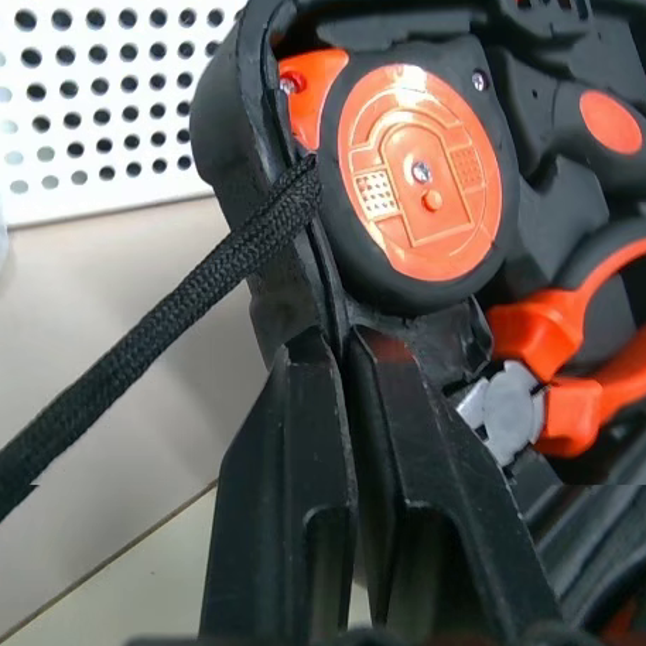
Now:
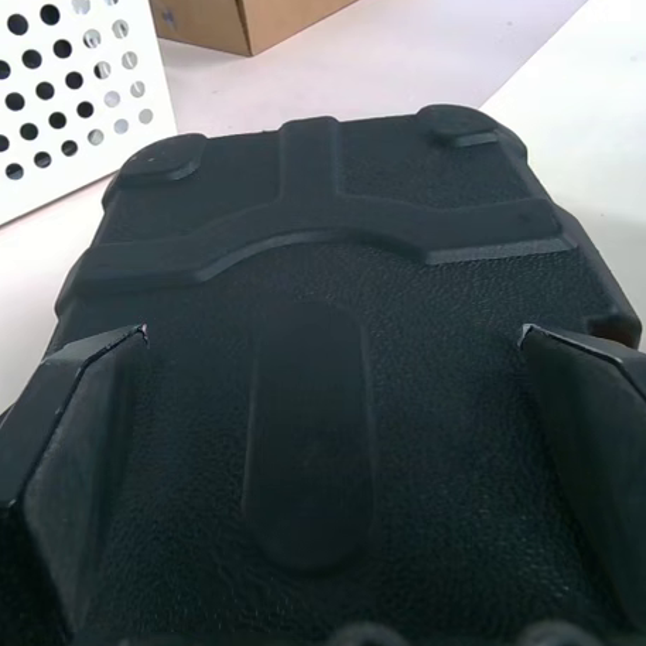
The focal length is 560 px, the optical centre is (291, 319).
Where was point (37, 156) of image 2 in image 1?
hidden
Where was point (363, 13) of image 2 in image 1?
hidden
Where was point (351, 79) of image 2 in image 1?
hidden
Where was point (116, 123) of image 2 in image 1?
hidden
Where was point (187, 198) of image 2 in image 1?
hidden
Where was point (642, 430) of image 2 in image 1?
on the gripper
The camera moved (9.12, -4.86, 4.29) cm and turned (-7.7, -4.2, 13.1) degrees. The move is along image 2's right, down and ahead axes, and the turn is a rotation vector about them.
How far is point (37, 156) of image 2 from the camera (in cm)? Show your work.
Same point in image 1: hidden, so can't triangulate
Depth ≈ 26.7 cm
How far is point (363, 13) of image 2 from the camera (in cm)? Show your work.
Same point in image 1: hidden, so can't triangulate
Depth ≈ 41.8 cm
